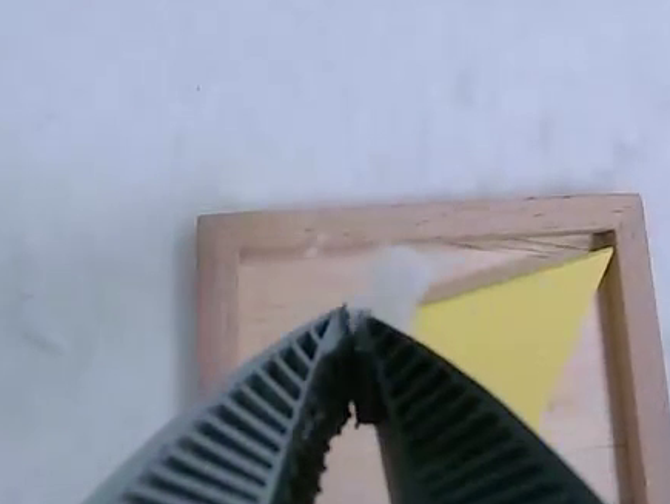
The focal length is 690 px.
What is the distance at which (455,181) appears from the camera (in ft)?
0.643

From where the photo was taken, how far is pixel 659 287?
19.5cm

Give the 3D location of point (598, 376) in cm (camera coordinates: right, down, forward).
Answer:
(7.2, 3.4, 18.8)

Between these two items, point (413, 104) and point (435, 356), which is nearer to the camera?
point (435, 356)

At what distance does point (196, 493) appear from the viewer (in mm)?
88

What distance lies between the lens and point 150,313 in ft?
0.610

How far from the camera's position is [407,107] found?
0.652 feet

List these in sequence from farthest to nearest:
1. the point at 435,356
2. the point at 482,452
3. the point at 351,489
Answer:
the point at 351,489 → the point at 435,356 → the point at 482,452

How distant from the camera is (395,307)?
7.42 inches

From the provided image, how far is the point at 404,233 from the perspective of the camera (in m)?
0.189

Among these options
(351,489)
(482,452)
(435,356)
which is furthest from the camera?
(351,489)

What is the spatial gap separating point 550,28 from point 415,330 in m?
0.102

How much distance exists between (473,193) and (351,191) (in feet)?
0.115

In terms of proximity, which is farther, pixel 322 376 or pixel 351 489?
pixel 351 489

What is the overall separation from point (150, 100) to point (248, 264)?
5.3 cm

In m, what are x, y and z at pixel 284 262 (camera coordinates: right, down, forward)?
(-0.014, 0.003, 0.189)

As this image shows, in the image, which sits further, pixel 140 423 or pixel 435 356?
pixel 140 423

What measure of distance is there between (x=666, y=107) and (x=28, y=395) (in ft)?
0.638

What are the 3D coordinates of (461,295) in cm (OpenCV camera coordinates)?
(3.5, 1.2, 18.9)

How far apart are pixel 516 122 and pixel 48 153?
0.426ft

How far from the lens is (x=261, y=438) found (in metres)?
0.098

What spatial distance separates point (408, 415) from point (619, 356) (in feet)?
0.352

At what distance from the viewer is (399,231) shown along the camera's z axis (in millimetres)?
189
